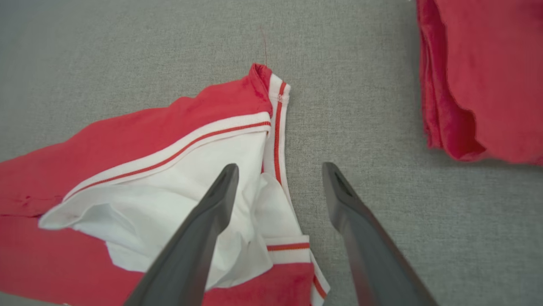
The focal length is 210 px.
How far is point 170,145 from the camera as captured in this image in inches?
6.39

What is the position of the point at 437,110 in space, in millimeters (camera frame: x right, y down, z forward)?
(98, -25, 121)

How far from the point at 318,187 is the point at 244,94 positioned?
0.086 meters

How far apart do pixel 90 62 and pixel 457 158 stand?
331mm

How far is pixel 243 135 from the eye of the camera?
142mm

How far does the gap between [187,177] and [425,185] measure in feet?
0.528

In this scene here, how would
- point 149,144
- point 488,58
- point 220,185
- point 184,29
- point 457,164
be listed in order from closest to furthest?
1. point 220,185
2. point 488,58
3. point 457,164
4. point 149,144
5. point 184,29

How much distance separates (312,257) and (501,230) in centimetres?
12.1

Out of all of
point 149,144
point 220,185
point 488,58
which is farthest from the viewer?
point 149,144

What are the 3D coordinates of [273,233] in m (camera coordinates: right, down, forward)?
(0.002, 0.052, 0.137)

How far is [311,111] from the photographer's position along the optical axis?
0.162 meters

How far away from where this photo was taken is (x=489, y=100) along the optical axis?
103 mm

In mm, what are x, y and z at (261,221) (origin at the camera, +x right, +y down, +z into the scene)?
(-6, 45, 138)

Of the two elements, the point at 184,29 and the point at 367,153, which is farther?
the point at 184,29

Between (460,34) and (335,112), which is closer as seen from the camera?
(460,34)

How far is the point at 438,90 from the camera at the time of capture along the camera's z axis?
4.71 inches

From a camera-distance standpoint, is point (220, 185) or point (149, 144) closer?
point (220, 185)

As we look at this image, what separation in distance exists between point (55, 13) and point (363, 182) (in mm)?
449

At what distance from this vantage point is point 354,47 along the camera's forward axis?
0.172m

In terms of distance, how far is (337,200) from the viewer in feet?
0.275

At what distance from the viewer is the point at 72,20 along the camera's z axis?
0.256 metres

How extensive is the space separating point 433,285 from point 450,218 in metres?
0.043

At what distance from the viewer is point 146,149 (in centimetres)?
16.7
